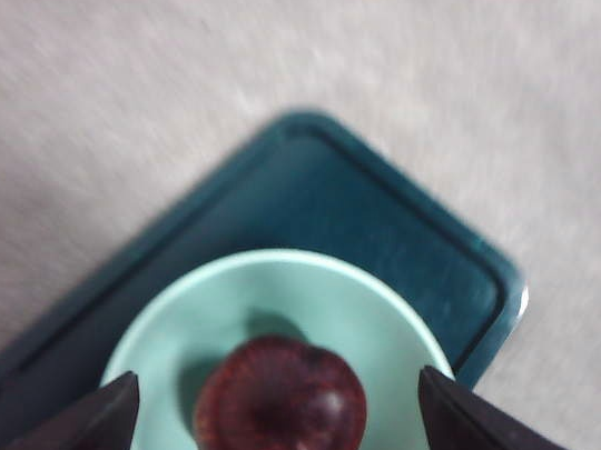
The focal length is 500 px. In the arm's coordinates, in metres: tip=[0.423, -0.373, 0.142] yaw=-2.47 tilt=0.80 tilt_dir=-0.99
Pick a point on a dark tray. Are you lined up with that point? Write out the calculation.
Dark tray: at (306, 186)
Going straight down, the gripper lands at: (269, 416)
Error right in the image ≈ 0.021 m
Error up in the image ≈ 0.125 m
Image right, in the arm's axes = (cos(yaw), sin(yaw)) = (cos(-2.47), sin(-2.47)) = (-0.783, -0.622)
Image up, in the arm's axes = (-sin(yaw), cos(yaw)) = (0.622, -0.783)
Move = error right × image right + error up × image up = 0.021 × (-0.783, -0.622) + 0.125 × (0.622, -0.783) = (0.061, -0.111) m
New position = tip + move = (0.423, -0.373) + (0.061, -0.111) = (0.484, -0.484) m
Length of the move = √(0.061² + (-0.111)²) = 0.127 m
Lined up (within 0.02 m)? 0.127 ≥ 0.02, so no
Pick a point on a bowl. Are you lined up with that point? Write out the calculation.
Bowl: at (315, 297)
Going straight down, the gripper lands at: (269, 416)
Error right in the image ≈ 0.020 m
Error up in the image ≈ 0.051 m
Image right, in the arm's axes = (cos(yaw), sin(yaw)) = (cos(-2.47), sin(-2.47)) = (-0.783, -0.622)
Image up, in the arm's axes = (-sin(yaw), cos(yaw)) = (0.622, -0.783)
Move = error right × image right + error up × image up = 0.020 × (-0.783, -0.622) + 0.051 × (0.622, -0.783) = (0.016, -0.052) m
New position = tip + move = (0.423, -0.373) + (0.016, -0.052) = (0.439, -0.425) m
Length of the move = √(0.016² + (-0.052)²) = 0.054 m
Lined up (within 0.02 m)? 0.054 ≥ 0.02, so no
